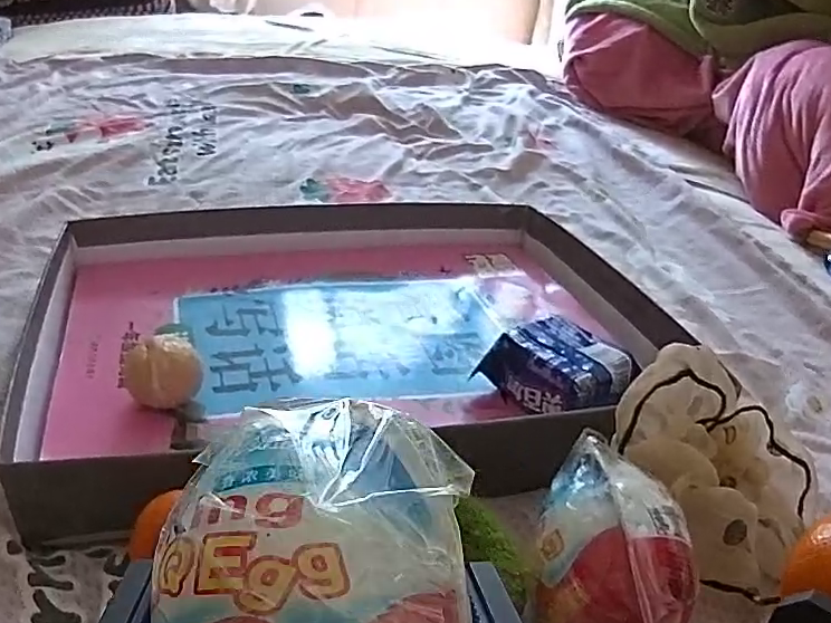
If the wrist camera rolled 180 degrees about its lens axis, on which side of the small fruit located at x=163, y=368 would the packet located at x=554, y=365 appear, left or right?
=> left
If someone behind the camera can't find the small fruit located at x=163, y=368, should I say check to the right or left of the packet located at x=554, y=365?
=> left
